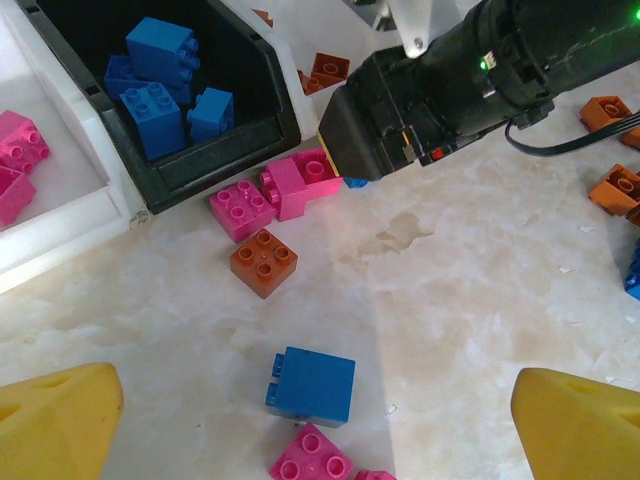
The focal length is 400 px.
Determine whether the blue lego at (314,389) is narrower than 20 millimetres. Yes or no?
no
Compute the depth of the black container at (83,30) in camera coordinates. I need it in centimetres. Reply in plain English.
In this image, the depth of the black container at (83,30) is roughly 29.8 centimetres.
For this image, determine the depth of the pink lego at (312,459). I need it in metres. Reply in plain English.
The depth of the pink lego at (312,459) is 0.196 metres.
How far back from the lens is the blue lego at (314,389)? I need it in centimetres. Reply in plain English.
The blue lego at (314,389) lies at roughly 20.2 centimetres from the camera.
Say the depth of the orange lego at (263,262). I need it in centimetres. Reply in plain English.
The z-distance from the camera to the orange lego at (263,262) is 24.4 centimetres.
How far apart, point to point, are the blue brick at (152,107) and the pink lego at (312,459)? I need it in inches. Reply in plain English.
The distance from the blue brick at (152,107) to the pink lego at (312,459) is 9.6 inches.
